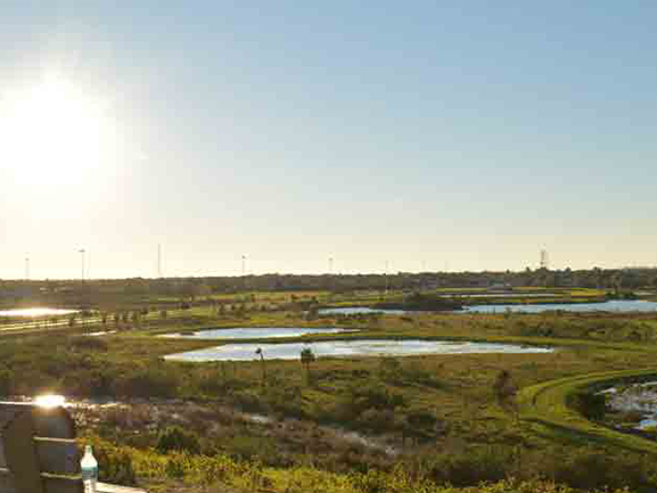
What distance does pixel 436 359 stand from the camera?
5403 centimetres

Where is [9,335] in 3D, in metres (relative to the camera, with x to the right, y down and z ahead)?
(-27.91, 7.79, 72.78)

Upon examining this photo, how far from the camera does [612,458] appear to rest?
21.5m

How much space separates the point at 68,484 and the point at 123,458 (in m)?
10.2

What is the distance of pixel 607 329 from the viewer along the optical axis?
73590 mm

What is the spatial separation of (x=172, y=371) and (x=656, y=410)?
2430 centimetres

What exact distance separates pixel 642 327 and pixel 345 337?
27.6 meters

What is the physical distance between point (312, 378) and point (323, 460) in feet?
75.0

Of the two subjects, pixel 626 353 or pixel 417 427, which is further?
pixel 626 353

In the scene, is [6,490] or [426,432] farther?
[426,432]

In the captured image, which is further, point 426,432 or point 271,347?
point 271,347

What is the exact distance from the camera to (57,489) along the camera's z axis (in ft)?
19.3

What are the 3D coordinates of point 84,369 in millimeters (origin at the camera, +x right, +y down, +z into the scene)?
(-13424, 6780, 45834)

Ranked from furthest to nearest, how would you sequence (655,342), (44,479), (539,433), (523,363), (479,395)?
(655,342)
(523,363)
(479,395)
(539,433)
(44,479)

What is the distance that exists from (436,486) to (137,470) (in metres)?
5.58

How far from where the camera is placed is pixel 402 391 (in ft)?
131

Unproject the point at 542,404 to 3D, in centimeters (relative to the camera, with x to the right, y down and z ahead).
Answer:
(918, 680, 3582)

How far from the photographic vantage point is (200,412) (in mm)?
34906

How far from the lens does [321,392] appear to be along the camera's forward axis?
134 feet

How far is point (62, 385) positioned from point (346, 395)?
16090 millimetres

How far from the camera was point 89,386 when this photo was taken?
4219 cm

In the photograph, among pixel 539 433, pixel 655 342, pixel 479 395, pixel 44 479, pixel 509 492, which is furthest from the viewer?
pixel 655 342

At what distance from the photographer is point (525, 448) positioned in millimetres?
27411
